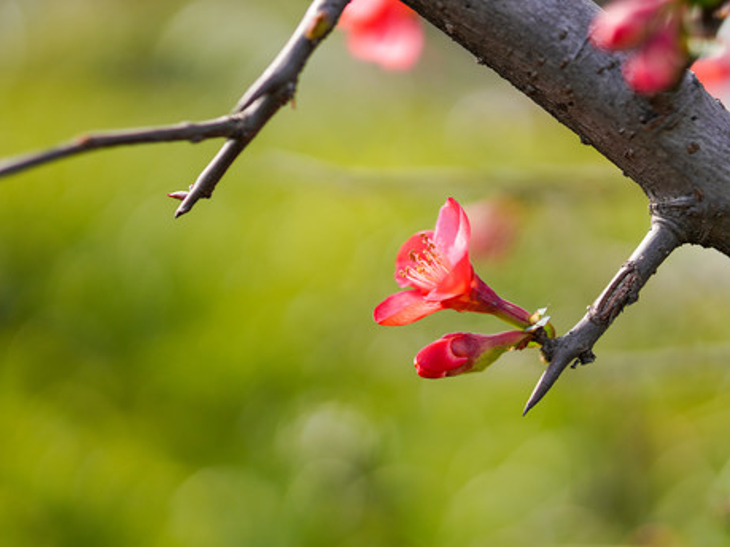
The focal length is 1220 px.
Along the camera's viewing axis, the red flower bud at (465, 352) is two hundred seventy-five millimetres out.
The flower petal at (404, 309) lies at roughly two hundred seventy-six millimetres from the camera.
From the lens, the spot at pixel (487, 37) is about two hundred fifty-eight millimetres away.
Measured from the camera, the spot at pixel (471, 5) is two hundred fifty-five millimetres away.
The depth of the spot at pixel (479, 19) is two hundred fifty-six millimetres.
